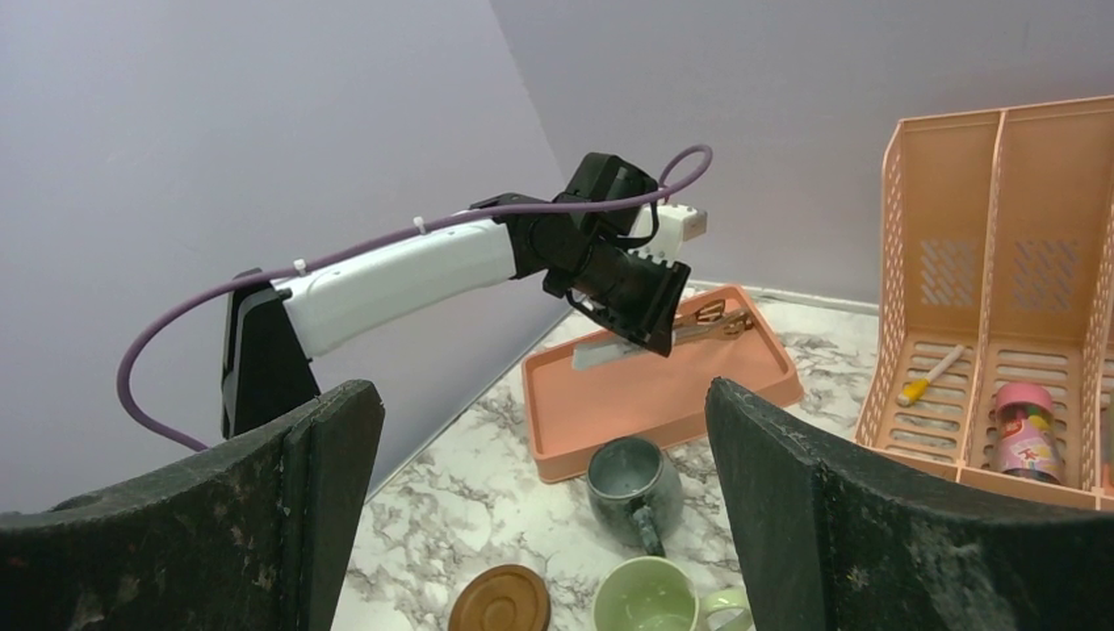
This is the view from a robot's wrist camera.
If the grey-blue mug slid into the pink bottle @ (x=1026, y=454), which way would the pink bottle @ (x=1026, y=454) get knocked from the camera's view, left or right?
right
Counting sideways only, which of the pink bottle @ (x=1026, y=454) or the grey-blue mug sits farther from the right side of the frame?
the grey-blue mug
